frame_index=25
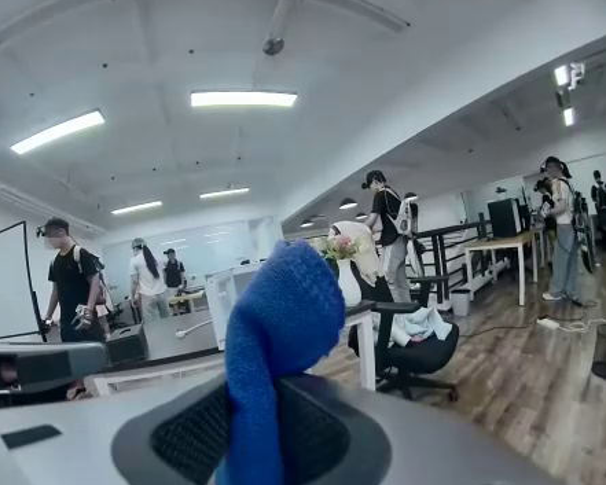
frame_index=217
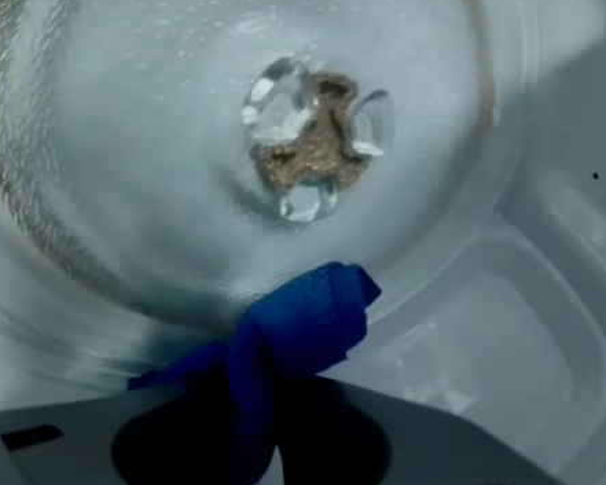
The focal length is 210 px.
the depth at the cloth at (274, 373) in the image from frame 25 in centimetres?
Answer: Roughly 8 centimetres
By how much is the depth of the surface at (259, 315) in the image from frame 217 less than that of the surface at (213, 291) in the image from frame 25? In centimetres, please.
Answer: 48 centimetres
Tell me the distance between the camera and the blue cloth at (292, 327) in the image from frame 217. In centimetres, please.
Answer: Roughly 9 centimetres
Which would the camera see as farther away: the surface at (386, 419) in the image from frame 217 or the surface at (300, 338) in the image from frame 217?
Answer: The surface at (300, 338) in the image from frame 217
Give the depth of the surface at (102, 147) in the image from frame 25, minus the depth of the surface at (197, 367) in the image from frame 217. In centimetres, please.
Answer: 263 centimetres
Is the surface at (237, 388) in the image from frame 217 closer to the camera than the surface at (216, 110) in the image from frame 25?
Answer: Yes
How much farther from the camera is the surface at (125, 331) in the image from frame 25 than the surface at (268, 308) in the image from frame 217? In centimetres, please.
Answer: 48 centimetres
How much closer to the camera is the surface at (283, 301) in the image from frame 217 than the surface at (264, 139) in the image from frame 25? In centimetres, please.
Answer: 435 centimetres
